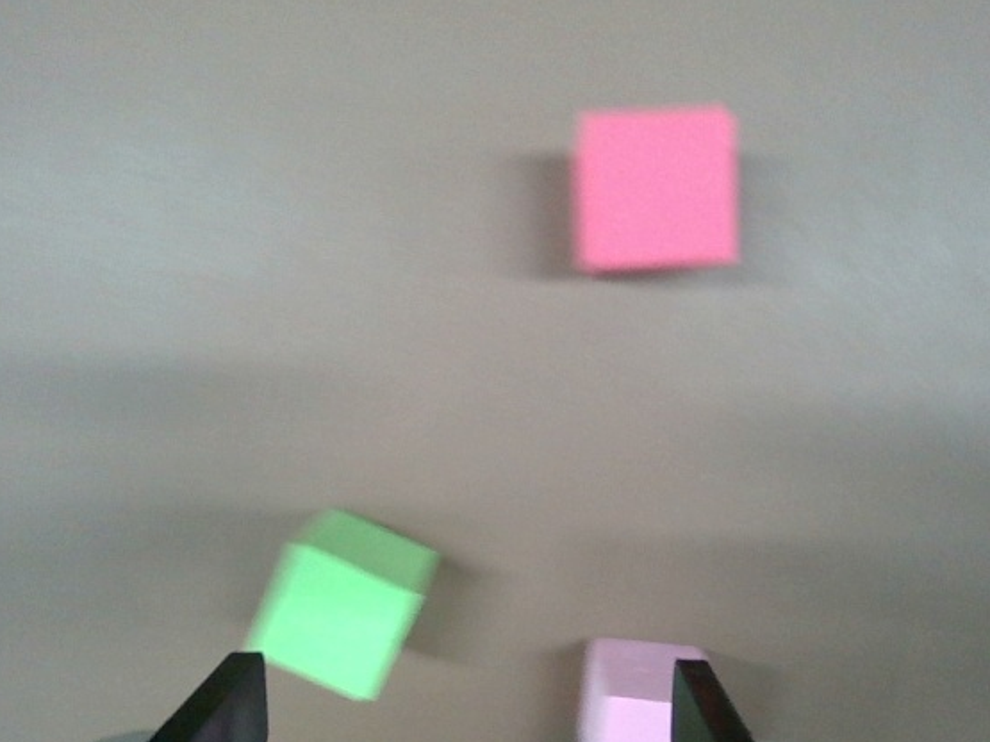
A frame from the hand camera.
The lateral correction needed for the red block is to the right.
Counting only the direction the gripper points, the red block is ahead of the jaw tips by 13.3 cm.
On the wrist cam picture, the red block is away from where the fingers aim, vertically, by 15.1 cm up.
